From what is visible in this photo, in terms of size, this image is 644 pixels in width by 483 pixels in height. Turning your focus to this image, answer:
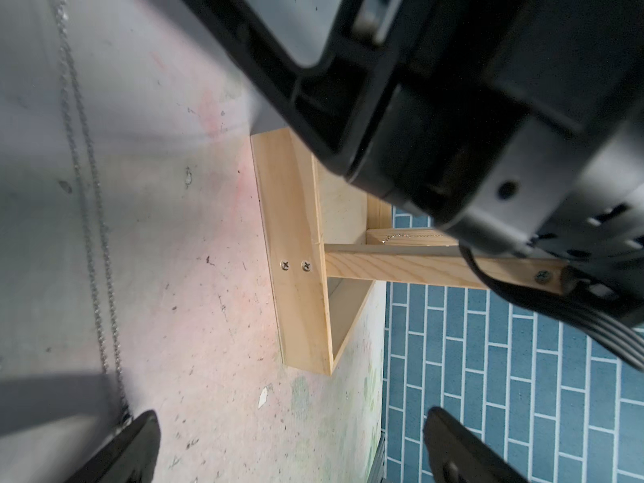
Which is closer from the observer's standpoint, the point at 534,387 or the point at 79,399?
the point at 79,399

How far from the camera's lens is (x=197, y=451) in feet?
0.392

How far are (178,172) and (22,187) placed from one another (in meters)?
0.052

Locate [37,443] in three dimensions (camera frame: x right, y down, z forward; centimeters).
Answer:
(-8.0, 5.3, 6.3)

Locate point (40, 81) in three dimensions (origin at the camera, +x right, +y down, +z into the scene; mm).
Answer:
(-77, -41, 68)

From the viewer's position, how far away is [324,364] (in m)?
0.183

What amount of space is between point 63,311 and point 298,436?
21.7 centimetres

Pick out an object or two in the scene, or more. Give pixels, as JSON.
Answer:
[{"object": "thin chain", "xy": [409, 237]}]

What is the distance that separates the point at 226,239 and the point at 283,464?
178mm

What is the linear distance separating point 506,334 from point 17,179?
2.513ft

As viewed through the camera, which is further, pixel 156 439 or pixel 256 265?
pixel 256 265

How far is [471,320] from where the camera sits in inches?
25.68

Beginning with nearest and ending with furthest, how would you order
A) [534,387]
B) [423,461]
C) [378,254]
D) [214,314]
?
[214,314] → [378,254] → [534,387] → [423,461]

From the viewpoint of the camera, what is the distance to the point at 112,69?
0.281ft

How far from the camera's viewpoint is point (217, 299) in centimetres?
13.2

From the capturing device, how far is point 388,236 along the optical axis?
42.5 centimetres

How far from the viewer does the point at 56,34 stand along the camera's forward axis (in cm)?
7.2

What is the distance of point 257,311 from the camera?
0.544 feet
